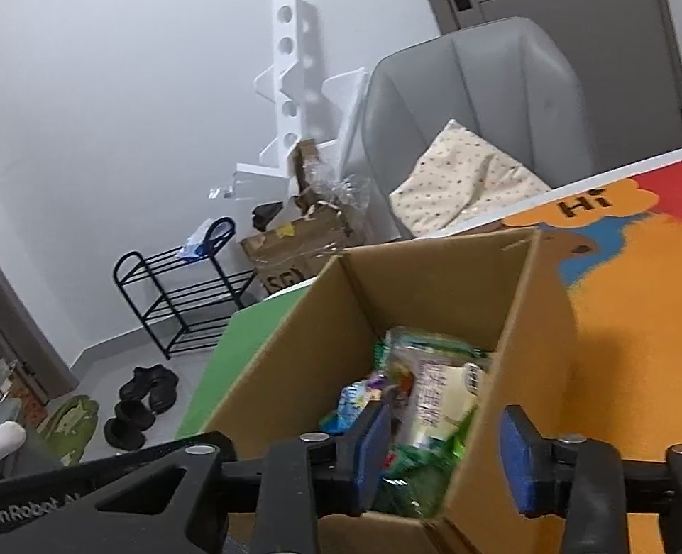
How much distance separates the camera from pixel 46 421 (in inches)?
100.96

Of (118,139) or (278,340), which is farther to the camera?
(118,139)

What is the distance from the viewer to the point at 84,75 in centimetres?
203.2

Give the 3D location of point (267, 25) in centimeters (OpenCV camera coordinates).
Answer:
(-31.3, -95.0, 186.6)

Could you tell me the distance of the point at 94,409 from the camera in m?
2.427

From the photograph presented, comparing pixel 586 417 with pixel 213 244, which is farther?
pixel 213 244

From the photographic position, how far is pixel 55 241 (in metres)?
2.468

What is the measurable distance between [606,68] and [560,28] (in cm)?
24.7

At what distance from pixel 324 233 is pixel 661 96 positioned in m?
1.450

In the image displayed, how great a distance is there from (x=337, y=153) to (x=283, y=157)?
209 millimetres

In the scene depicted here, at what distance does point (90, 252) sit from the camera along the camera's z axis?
2473mm

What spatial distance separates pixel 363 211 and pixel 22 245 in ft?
6.326

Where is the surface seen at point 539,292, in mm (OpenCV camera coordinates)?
(110, 9, 282)

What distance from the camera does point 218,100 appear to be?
2.028 metres

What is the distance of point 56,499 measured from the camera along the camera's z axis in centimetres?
13.2

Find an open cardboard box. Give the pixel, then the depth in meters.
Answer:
(426, 281), 0.375 meters

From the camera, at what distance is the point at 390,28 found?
1827mm
